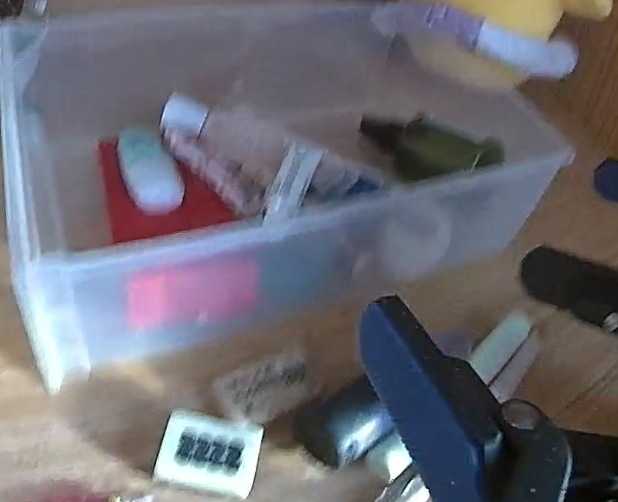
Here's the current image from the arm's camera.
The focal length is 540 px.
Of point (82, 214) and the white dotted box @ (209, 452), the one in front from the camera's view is the white dotted box @ (209, 452).
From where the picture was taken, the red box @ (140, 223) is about 22.1cm away.
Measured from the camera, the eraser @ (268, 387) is 20.3cm away.
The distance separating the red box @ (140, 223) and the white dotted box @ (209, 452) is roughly 10.2cm.
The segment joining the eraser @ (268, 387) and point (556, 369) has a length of 15.1cm.
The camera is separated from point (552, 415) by 23.2cm.
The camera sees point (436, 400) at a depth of 8.7cm.
